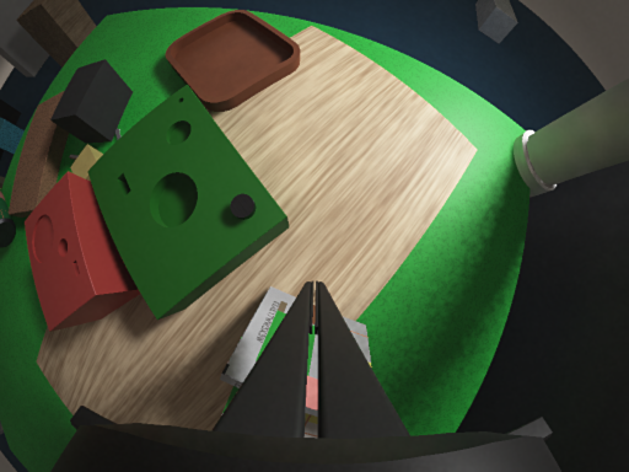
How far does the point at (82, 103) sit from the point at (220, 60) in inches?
6.5

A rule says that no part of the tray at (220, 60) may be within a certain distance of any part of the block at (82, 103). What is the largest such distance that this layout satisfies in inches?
2.4

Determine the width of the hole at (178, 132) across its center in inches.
0.9

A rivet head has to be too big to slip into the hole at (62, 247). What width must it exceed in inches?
0.6

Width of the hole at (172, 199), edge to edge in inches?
1.7

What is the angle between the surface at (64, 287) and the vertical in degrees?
90

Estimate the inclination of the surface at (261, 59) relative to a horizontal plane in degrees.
0

